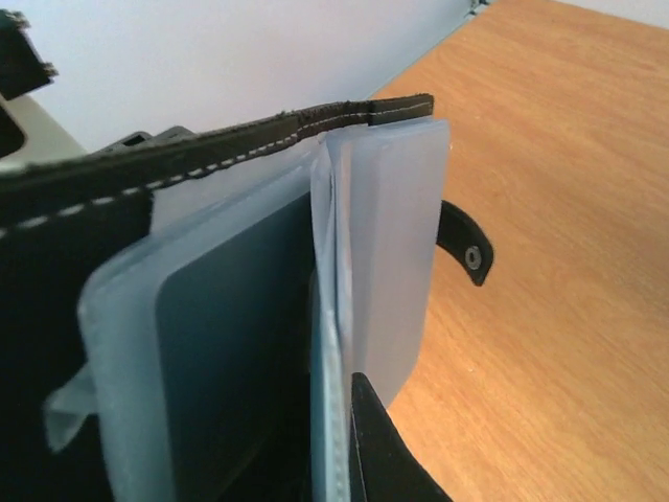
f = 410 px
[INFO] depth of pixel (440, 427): 407 mm
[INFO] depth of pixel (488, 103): 602 mm
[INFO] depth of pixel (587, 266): 429 mm
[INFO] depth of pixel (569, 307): 417 mm
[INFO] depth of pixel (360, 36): 717 mm
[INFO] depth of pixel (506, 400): 397 mm
